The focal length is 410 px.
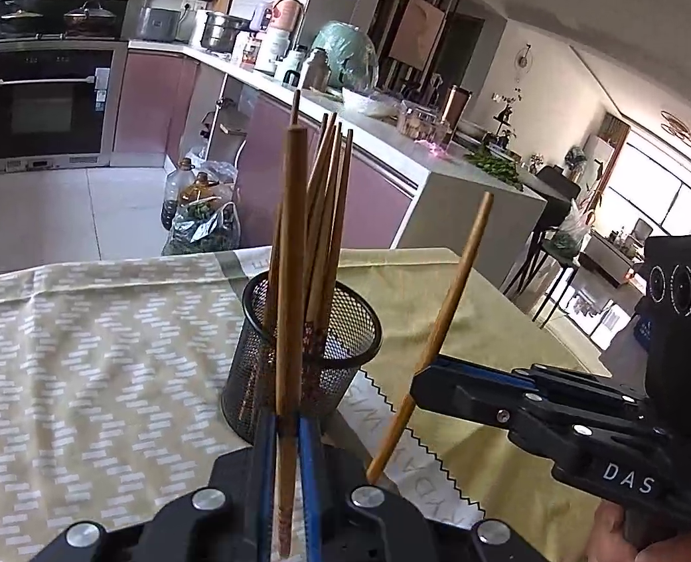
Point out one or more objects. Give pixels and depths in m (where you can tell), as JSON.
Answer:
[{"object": "wooden chopstick", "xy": [289, 282]}, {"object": "holder", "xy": [347, 342], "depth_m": 0.281}]

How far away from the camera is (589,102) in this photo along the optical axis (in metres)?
5.494

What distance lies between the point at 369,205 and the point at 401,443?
0.708 metres

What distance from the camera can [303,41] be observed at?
5.545 ft

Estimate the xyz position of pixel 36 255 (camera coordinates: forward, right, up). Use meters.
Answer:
(1.311, -1.240, 0.132)

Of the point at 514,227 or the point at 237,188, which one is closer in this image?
the point at 514,227

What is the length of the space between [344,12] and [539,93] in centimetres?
425.4

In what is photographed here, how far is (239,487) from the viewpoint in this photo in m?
0.081

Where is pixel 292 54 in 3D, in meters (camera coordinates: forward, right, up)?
(1.462, -0.181, 0.919)

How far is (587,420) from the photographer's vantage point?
4.96 inches

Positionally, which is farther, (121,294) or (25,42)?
(25,42)

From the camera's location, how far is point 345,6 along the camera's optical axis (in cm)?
167.5

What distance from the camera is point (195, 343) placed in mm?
318

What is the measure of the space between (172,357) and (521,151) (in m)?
5.889

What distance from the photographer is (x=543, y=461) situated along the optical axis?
1.142 ft

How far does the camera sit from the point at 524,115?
4.821 m

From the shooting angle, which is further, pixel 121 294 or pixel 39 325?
pixel 121 294

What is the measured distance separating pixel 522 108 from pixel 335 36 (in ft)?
13.635
